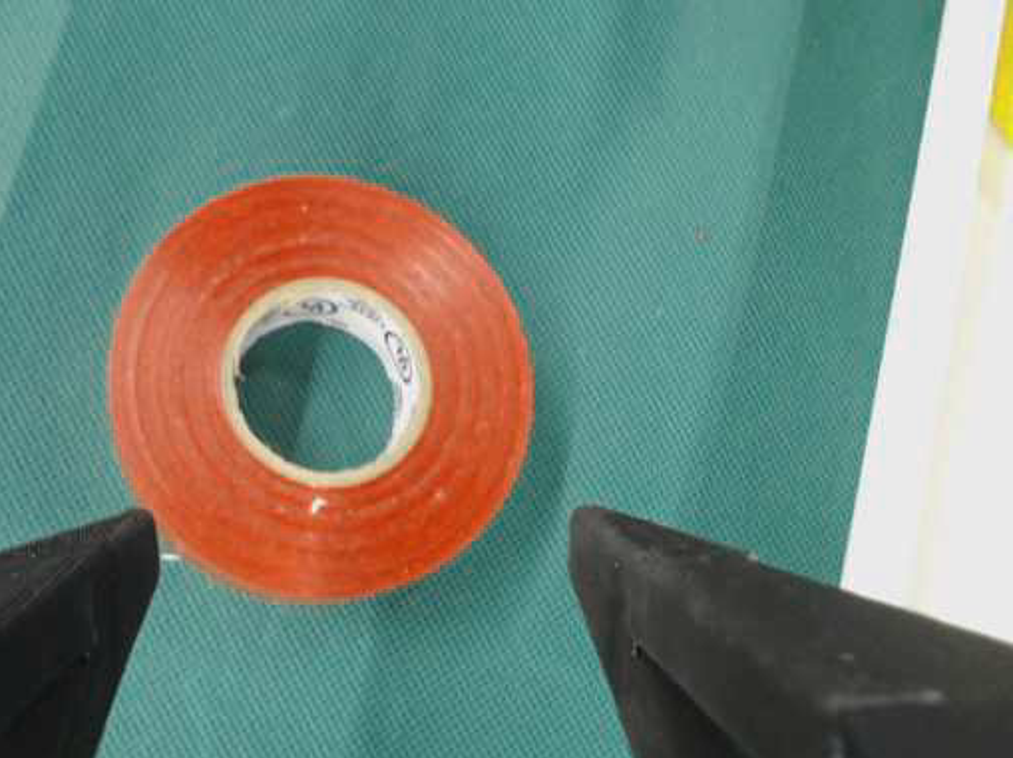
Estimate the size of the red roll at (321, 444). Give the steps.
Actual span: about 7.4 cm
Endpoints: (321, 178), (321, 601)
Span in the image = 601 - 178 = 423 px
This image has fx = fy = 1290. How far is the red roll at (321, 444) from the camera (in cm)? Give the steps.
Depth = focal length * actual span / span in the image = 1290 * 7.4 / 423 = 22.6 cm
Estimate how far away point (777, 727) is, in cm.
9.7
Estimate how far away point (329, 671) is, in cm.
23.3
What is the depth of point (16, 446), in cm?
22.9
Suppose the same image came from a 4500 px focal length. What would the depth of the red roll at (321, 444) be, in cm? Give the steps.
Depth = focal length * actual span / span in the image = 4500 * 7.4 / 423 = 78.7 cm
